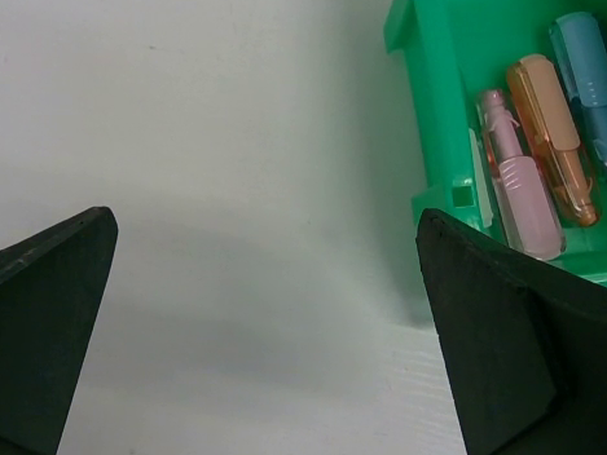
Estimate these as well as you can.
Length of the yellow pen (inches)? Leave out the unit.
3.3
